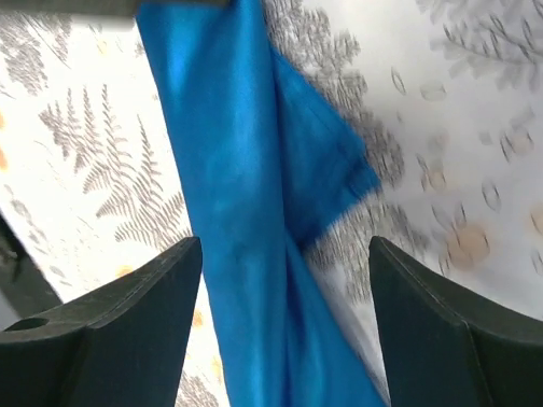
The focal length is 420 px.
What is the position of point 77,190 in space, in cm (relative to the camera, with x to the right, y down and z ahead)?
(-13.4, -0.9, 29.6)

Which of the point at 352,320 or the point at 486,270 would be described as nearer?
the point at 486,270

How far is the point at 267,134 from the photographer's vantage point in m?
0.16

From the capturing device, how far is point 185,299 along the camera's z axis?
0.13m

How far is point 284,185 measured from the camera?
172 millimetres

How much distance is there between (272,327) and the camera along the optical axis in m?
0.17

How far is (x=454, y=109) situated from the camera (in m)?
0.13

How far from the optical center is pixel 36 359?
55mm

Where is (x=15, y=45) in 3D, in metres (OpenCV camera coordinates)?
(-0.169, -0.104, 0.280)

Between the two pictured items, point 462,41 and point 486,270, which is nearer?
point 462,41

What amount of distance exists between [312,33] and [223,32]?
0.03 metres

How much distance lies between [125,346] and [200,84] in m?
0.11

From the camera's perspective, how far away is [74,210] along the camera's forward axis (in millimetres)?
308

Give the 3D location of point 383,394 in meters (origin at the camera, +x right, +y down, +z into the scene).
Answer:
(0.051, 0.087, 0.192)

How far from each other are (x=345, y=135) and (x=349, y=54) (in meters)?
0.03

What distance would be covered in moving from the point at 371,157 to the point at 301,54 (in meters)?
0.05

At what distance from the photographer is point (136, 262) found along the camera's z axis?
281mm

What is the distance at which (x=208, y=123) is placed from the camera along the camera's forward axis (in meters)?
0.17

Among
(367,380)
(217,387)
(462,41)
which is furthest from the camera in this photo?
(217,387)

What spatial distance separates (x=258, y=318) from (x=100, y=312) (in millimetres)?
90

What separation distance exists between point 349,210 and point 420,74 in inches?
2.31

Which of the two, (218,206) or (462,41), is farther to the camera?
(218,206)

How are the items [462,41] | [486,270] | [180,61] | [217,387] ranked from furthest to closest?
[217,387]
[180,61]
[486,270]
[462,41]
